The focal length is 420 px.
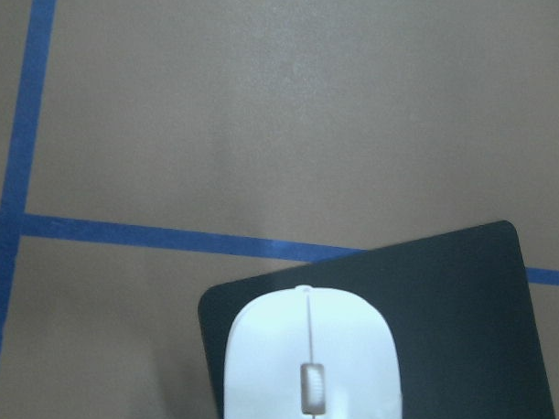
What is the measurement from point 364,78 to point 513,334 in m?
0.186

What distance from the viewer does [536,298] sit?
27.8cm

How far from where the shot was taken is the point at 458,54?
0.909 feet

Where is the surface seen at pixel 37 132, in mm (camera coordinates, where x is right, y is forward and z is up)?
(-112, 197, 36)

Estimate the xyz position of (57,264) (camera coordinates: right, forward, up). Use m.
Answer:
(-0.102, 0.194, -0.025)

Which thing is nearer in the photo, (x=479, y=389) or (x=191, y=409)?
(x=191, y=409)

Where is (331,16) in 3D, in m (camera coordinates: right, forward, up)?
(0.031, 0.251, 0.114)

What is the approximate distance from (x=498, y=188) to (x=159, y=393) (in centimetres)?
23.6

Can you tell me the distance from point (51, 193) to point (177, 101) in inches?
2.94

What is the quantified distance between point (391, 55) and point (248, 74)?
93 mm

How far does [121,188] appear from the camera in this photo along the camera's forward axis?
20.5 centimetres

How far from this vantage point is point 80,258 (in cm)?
19.7

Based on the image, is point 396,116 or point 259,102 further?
point 396,116

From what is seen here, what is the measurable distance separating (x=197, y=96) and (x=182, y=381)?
0.143 metres

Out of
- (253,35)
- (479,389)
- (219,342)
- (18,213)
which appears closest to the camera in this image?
(18,213)

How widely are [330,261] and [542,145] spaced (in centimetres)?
17.8

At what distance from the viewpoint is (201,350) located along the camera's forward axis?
0.210 metres

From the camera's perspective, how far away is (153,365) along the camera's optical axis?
0.202 metres

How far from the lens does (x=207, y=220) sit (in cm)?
21.7

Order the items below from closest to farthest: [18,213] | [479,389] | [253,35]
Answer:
[18,213] → [253,35] → [479,389]

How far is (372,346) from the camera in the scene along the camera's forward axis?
144 millimetres

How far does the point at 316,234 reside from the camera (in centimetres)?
23.4

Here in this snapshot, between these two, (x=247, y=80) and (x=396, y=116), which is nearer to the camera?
(x=247, y=80)
